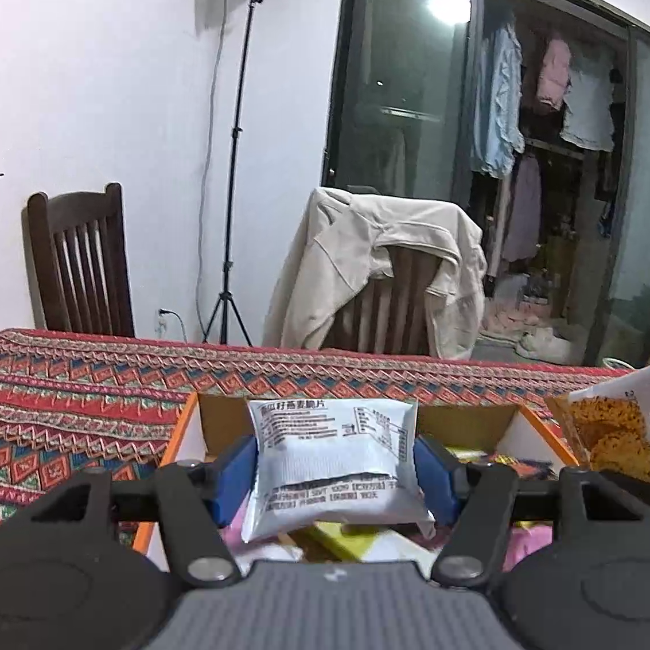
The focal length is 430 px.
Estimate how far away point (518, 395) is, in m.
0.586
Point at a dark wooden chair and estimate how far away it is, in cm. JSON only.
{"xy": [78, 267], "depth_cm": 83.7}
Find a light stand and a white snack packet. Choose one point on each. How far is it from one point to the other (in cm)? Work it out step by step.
Light stand: pixel (228, 244), depth ≈ 173.2 cm
White snack packet: pixel (331, 434), depth ≈ 13.8 cm
Gap across the image ≈ 62.3 cm
Depth gap = 173.2 - 13.8 = 159.4 cm
Straight-line distance = √(gap across the image² + depth gap²) = √(62.3² + 159.4²) = 171.1 cm
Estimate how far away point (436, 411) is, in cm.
40.3
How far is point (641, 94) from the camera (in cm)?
172.3
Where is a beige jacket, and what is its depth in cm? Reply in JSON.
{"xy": [377, 273], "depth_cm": 116.9}
